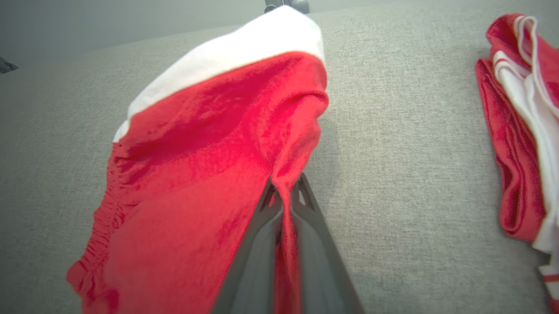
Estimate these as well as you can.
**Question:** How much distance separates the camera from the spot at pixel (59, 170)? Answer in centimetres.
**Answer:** about 21.8 cm

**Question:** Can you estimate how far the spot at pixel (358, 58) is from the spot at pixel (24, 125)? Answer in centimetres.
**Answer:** about 40.5 cm

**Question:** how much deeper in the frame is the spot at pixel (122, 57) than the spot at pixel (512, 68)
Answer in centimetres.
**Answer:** about 15.9 cm

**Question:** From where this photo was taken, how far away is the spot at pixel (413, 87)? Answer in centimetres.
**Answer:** about 18.5 cm

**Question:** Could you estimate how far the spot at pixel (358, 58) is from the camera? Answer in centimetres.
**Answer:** about 21.2 cm

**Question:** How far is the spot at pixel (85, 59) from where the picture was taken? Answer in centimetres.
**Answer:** about 33.5 cm

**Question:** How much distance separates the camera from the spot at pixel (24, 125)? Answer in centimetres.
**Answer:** about 27.3 cm

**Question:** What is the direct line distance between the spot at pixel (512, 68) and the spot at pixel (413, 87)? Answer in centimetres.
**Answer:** about 6.2 cm

